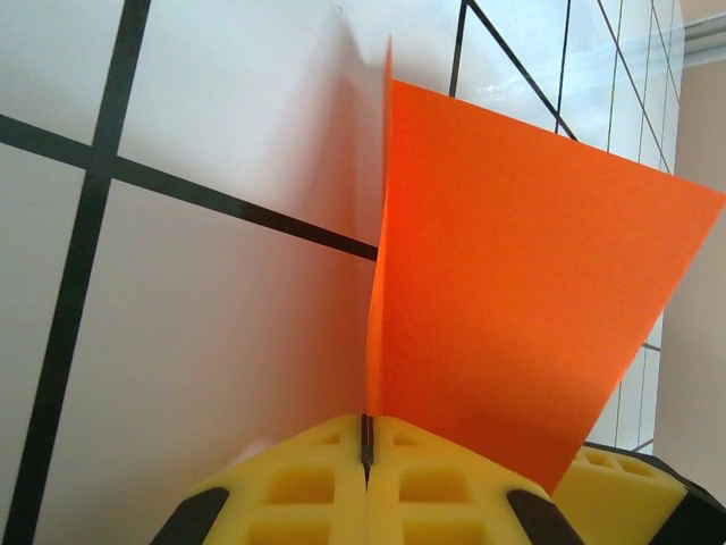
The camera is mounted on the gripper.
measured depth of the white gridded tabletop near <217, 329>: 9 cm
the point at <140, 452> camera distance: 8 cm
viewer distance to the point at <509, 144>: 10 cm
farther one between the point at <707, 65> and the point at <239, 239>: the point at <707, 65>
